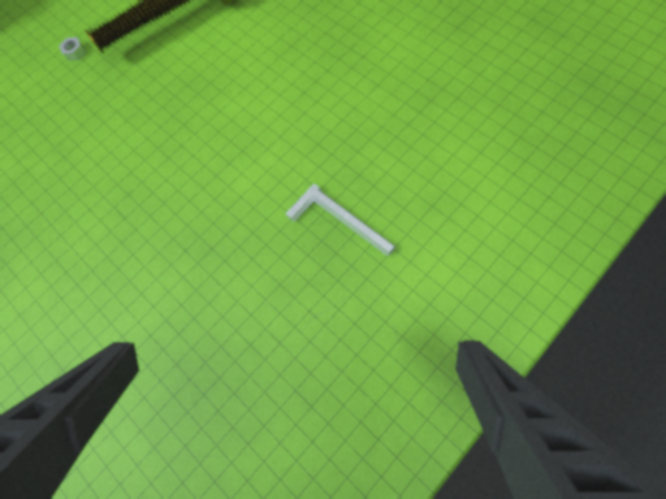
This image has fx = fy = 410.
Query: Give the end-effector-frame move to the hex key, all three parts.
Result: Right: 1.3 centimeters, up: 0.4 centimeters, forward: 12.0 centimeters
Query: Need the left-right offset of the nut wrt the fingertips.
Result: Left: 16.3 centimeters
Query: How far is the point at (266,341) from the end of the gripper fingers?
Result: Approx. 10.3 centimeters
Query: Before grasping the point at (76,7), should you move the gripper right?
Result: No
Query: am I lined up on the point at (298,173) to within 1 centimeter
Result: No
